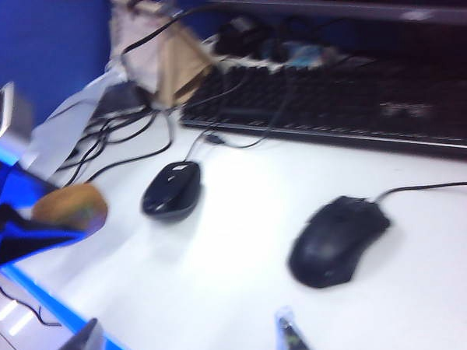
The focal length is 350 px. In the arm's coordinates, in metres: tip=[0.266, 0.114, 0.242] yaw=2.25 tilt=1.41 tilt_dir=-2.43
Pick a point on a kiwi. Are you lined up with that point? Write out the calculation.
Kiwi: pixel (71, 205)
Spot straight below the gripper: below the image
Offset right in the image ≈ -0.157 m
Offset up in the image ≈ 0.186 m
Image right, in the arm's axes = (cos(yaw), sin(yaw)) = (cos(2.25), sin(2.25)) = (-0.628, 0.778)
Image up, in the arm's axes = (-sin(yaw), cos(yaw)) = (-0.778, -0.628)
Move = offset right × image right + offset up × image up = -0.157 × (-0.628, 0.778) + 0.186 × (-0.778, -0.628) = (-0.046, -0.239) m
Goal = tip + move = (0.266, 0.114) + (-0.046, -0.239) = (0.220, -0.125) m
Length of the move = √((-0.046)² + (-0.239)²) = 0.243 m
Lined up (within 0.02 m)? 0.243 ≥ 0.02, so no
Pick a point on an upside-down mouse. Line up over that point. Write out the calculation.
Upside-down mouse: pixel (172, 189)
Spot straight below the gripper: below the image
Offset right in the image ≈ -0.088 m
Offset up in the image ≈ 0.262 m
Image right, in the arm's axes = (cos(yaw), sin(yaw)) = (cos(2.25), sin(2.25)) = (-0.628, 0.778)
Image up, in the arm's axes = (-sin(yaw), cos(yaw)) = (-0.778, -0.628)
Move = offset right × image right + offset up × image up = -0.088 × (-0.628, 0.778) + 0.262 × (-0.778, -0.628) = (-0.149, -0.233) m
Goal = tip + move = (0.266, 0.114) + (-0.149, -0.233) = (0.117, -0.119) m
Length of the move = √((-0.149)² + (-0.233)²) = 0.277 m
Lined up to begin with (within 0.02 m)? 0.277 ≥ 0.02, so no
